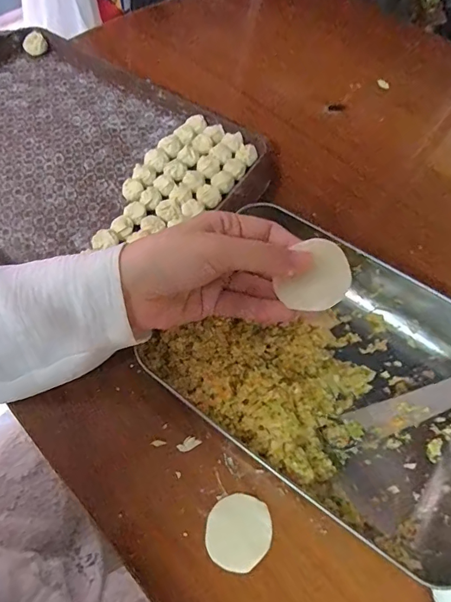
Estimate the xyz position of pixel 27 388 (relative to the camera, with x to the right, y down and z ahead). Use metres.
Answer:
(-0.154, 0.067, 0.303)

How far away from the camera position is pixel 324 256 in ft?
0.915

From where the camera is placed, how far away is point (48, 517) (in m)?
0.526

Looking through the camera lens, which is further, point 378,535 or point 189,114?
point 189,114

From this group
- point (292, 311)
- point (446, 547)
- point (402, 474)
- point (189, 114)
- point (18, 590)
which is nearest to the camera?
point (292, 311)

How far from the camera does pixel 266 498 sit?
317mm

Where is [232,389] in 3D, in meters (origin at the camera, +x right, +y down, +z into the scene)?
(0.001, 0.062, 0.307)

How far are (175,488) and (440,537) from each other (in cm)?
17.5

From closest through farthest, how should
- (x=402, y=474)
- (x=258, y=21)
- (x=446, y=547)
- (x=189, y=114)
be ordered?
(x=446, y=547), (x=402, y=474), (x=189, y=114), (x=258, y=21)

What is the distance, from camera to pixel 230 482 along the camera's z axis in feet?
1.038

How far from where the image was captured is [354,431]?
0.342 meters

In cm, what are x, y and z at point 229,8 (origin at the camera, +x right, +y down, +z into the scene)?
(-0.1, -46.7, 67.1)

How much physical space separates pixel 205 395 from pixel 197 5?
60.1cm

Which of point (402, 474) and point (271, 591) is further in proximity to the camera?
point (402, 474)

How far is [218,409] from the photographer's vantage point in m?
0.301

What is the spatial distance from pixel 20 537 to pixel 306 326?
17.41 inches

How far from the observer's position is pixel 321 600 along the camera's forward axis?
0.297 meters

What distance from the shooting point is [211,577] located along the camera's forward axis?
288 mm

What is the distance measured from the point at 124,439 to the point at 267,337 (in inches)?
5.29

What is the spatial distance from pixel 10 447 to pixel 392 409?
47.4cm

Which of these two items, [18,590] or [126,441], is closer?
[126,441]

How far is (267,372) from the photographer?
313 millimetres

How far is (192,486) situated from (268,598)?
8.0cm
